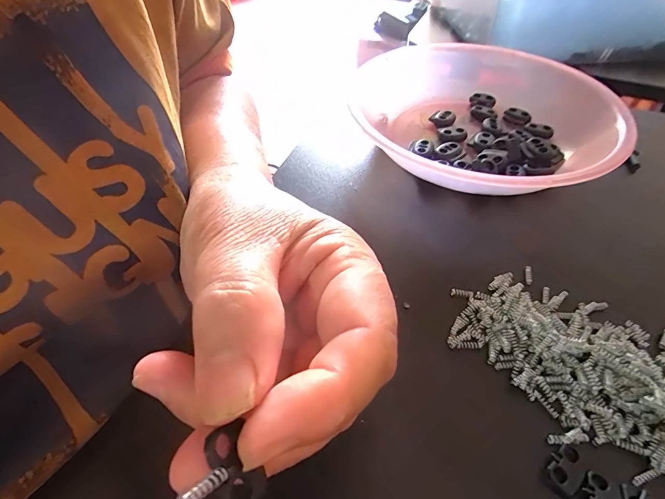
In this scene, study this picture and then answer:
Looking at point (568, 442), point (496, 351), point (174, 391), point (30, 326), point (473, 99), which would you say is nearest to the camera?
point (174, 391)

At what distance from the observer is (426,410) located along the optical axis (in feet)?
0.564

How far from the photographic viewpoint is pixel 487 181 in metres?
0.216

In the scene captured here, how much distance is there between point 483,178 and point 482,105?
14.5 centimetres

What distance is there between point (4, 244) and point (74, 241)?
0.020 meters

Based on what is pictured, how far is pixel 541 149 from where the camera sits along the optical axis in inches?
10.68

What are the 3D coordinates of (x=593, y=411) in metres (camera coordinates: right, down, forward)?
(0.109, 0.068, 0.163)

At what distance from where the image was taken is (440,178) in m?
0.238

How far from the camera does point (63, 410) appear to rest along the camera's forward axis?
0.490ft

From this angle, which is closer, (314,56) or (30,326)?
(30,326)

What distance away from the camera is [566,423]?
0.162 meters

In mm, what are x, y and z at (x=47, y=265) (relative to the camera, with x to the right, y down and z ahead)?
(-99, 6, 135)

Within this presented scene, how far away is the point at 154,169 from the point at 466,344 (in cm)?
16.1

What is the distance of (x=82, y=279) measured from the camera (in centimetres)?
14.2

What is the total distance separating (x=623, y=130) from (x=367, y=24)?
1.406m

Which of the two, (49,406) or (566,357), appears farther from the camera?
(566,357)

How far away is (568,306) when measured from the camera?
0.199 metres

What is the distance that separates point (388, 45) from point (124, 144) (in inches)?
51.35

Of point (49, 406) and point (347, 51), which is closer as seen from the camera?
point (49, 406)

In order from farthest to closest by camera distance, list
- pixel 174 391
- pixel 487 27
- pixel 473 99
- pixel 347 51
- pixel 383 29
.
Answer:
pixel 347 51 > pixel 383 29 > pixel 487 27 > pixel 473 99 > pixel 174 391

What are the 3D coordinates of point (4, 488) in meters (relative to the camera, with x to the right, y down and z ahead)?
(-0.112, 0.082, 0.133)

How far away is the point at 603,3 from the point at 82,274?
0.473 m

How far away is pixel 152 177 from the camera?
16.3 centimetres
